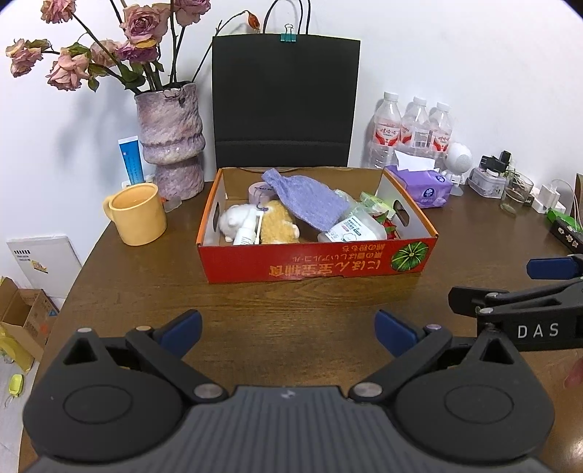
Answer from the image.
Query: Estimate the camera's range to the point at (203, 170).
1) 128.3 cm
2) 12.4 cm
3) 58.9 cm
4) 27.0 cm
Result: 3
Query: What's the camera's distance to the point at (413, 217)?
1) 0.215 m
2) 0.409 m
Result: 2
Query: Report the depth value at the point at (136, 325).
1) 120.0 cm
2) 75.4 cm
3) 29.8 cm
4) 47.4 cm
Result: 3
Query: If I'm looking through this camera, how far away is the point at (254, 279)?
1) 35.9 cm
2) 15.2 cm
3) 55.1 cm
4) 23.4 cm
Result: 1
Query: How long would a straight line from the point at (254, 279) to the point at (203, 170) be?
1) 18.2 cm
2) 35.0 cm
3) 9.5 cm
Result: 2
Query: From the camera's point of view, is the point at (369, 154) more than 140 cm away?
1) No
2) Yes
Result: 1
